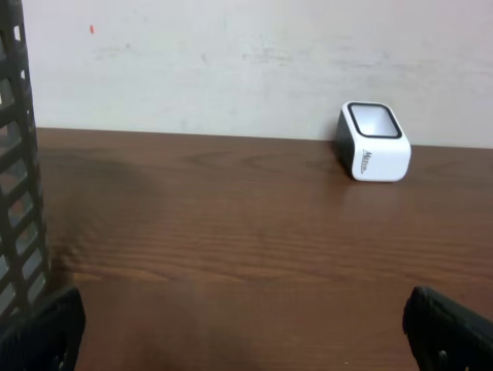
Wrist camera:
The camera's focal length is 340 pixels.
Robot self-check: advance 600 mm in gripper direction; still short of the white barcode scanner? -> no
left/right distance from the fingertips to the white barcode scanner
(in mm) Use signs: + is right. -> +185
